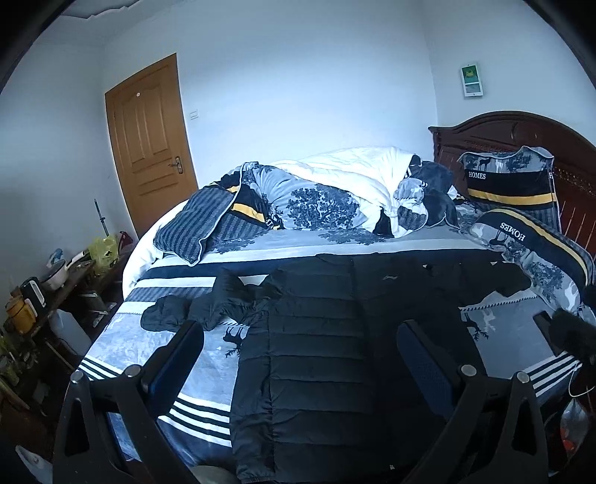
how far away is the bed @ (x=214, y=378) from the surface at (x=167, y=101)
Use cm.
Close to 232.7 cm.
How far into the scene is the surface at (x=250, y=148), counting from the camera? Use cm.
The depth is 183.9 cm.
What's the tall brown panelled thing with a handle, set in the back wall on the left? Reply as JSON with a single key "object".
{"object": "door"}
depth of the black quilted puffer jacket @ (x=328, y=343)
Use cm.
I'd say 44.0 cm.
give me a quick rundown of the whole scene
A bedroom with white walls, where a black puffer jacket is spread out on a bed with blue, grey and white patterned bedding. Bedding is bunched up along the far side and pillows lean near a dark carved wood headboard on the right. A cluttered table stands to the left near a wooden door, and the gripper's dark jaws show at the bottom of the view.
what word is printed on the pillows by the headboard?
HOMES
